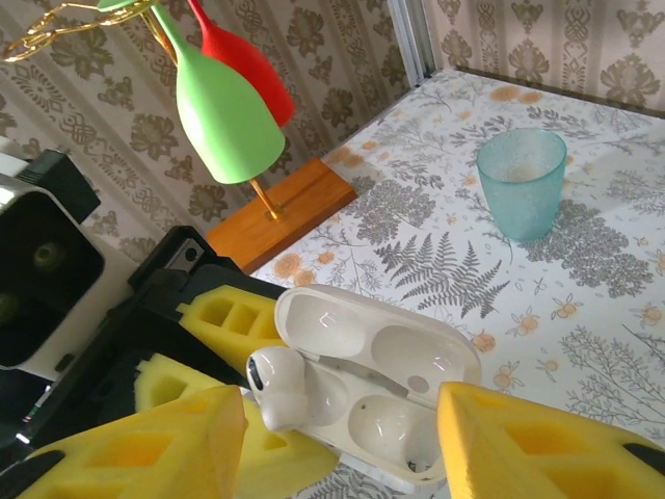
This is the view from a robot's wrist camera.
Tell the distance of the fingers tips to the cup at <523, 161>. In meters, please. Roughly is fine. Reply in plain English.
Answer:
Straight-line range from the fingertips to the cup at <523, 161>: 0.39 m.
Tell the distance of the fingers tips to the earbud. In meters, please. Roughly is fine. Tell me briefly.
Answer:
Straight-line range from the fingertips to the earbud: 0.03 m.
Tell the distance of the fingers tips to the charging case at <379, 359>. In meters, please. Roughly is fine. Reply in plain English.
Answer:
Straight-line range from the fingertips to the charging case at <379, 359>: 0.02 m.
